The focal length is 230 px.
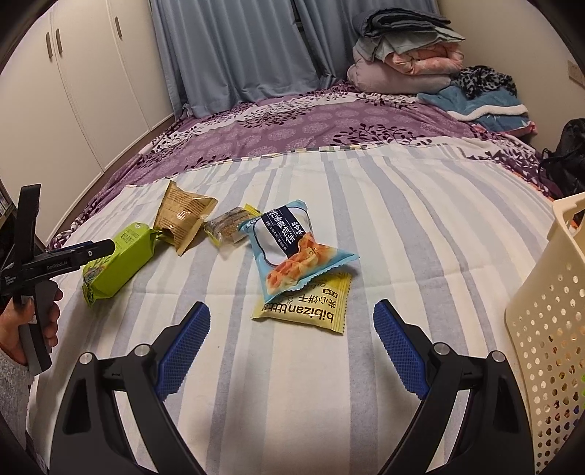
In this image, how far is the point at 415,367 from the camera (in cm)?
6.5

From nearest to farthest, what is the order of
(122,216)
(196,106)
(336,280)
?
(336,280) → (122,216) → (196,106)

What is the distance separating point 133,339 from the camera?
0.178m

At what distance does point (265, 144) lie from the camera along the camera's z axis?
0.669 metres

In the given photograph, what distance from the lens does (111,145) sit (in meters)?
0.747

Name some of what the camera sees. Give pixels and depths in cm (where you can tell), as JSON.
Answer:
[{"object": "yellow biscuit sachet", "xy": [307, 307], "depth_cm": 16.4}, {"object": "cream perforated basket", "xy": [548, 329]}]

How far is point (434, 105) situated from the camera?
0.736m

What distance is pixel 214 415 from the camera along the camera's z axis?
4.77 inches

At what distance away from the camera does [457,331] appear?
0.128 metres

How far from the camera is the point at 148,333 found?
182 mm

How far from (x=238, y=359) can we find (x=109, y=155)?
3.681 ft

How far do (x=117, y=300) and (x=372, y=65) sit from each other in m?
1.353

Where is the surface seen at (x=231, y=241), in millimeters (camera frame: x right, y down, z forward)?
(-66, 1, 241)

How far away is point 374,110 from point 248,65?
2.799 ft

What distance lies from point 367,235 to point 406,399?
0.521 ft

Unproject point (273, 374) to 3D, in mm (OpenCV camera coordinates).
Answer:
(-13, 96, 142)

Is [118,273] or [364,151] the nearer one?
[118,273]

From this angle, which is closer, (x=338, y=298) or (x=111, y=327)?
(x=338, y=298)
